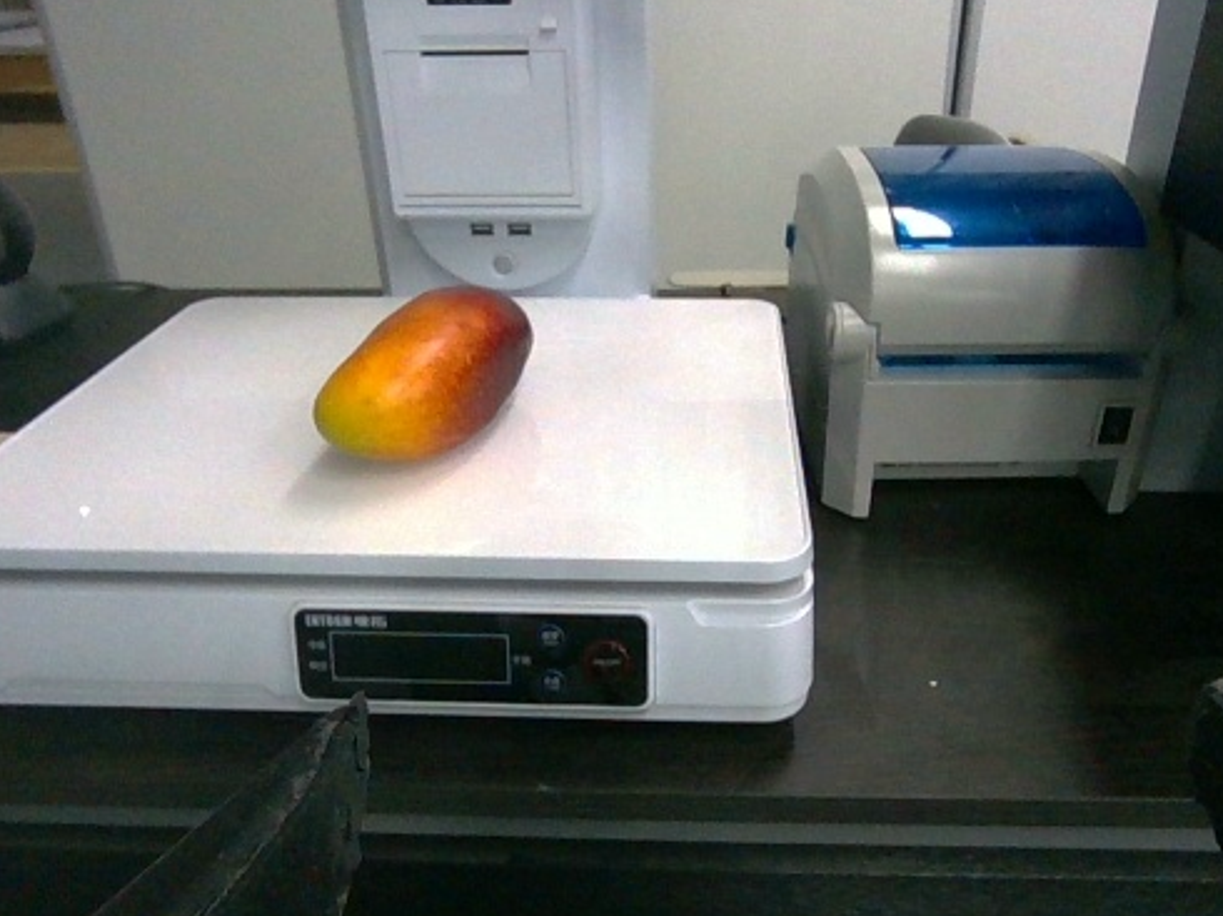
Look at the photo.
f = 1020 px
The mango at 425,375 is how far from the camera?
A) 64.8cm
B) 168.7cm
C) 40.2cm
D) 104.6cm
C) 40.2cm
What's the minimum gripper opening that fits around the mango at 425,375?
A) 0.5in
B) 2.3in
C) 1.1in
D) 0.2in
B) 2.3in
